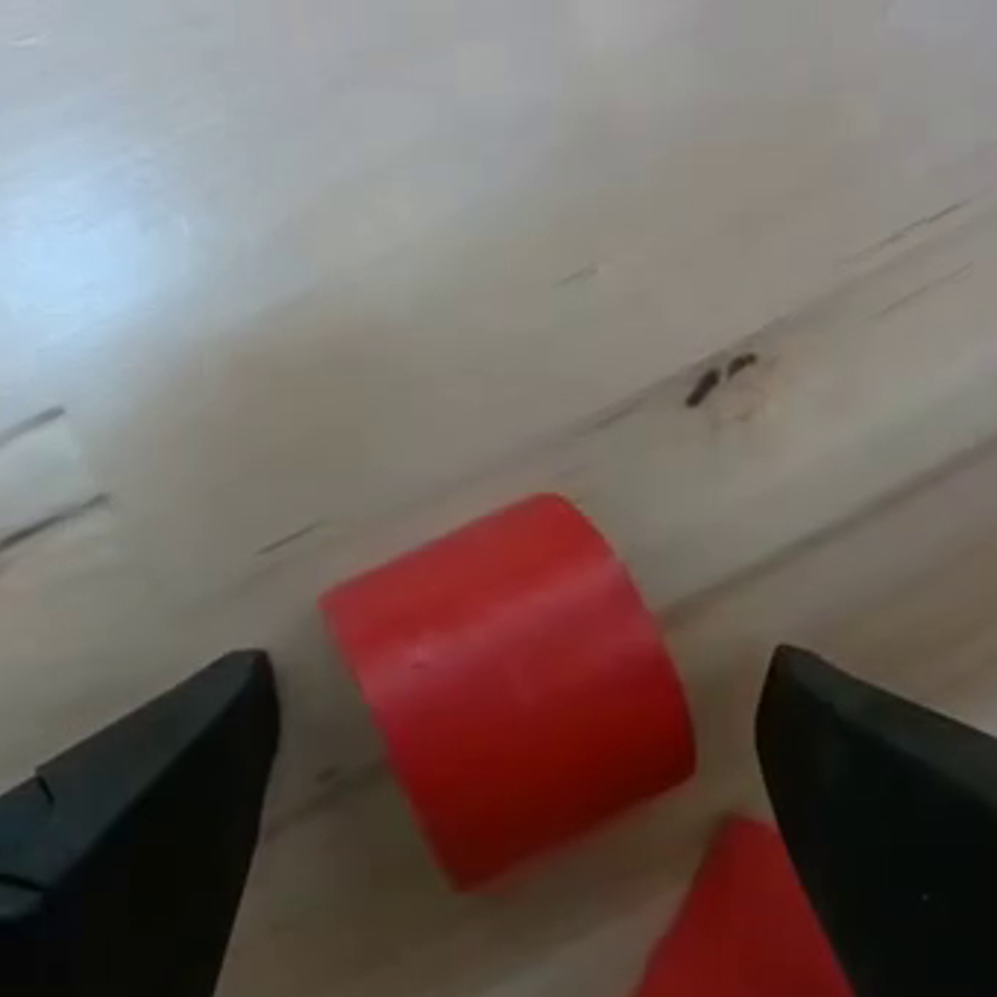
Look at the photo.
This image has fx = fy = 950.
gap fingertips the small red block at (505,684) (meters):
0.02
